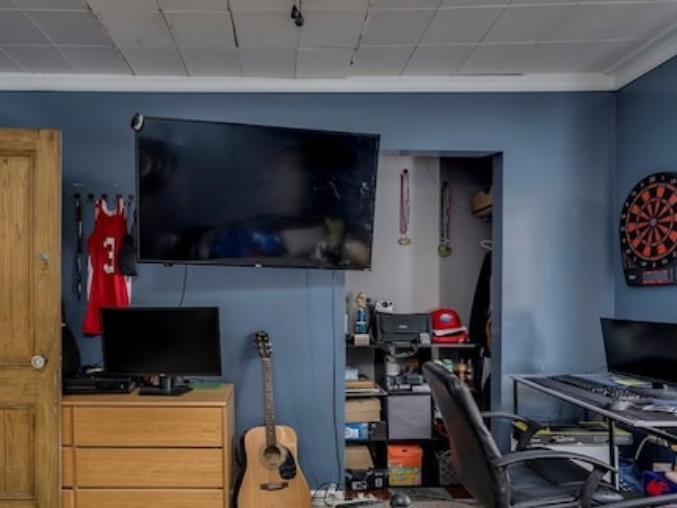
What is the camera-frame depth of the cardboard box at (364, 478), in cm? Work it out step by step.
Edge pixels: (345, 481), (388, 478)
Real span across the line of sight ≈ 28.4 cm
Span in the image = sqrt((388 - 345)^2 + (481 - 478)^2) = 43 px
Focal length ≈ 510 px
Distance from the camera = focal length * real span / span in the image = 510 * 28.4 / 43 = 336.8 cm
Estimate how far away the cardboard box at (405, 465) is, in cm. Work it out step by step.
Edge pixels: (405, 443), (405, 486)
Real span across the line of sight ≈ 29.2 cm
Span in the image = 486 - 443 = 43 px
Distance from the camera = focal length * real span / span in the image = 510 * 29.2 / 43 = 346.3 cm
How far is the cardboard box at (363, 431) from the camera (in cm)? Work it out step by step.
Edge pixels: (344, 432), (387, 431)
Real span across the line of sight ≈ 28.3 cm
Span in the image = sqrt((387 - 344)^2 + (432 - 431)^2) = 43 px
Distance from the camera = focal length * real span / span in the image = 510 * 28.3 / 43 = 335.7 cm
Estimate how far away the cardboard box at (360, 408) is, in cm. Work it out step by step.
Edge pixels: (344, 410), (381, 410)
Real span across the line of sight ≈ 24.2 cm
Span in the image = 381 - 344 = 37 px
Distance from the camera = focal length * real span / span in the image = 510 * 24.2 / 37 = 333.6 cm
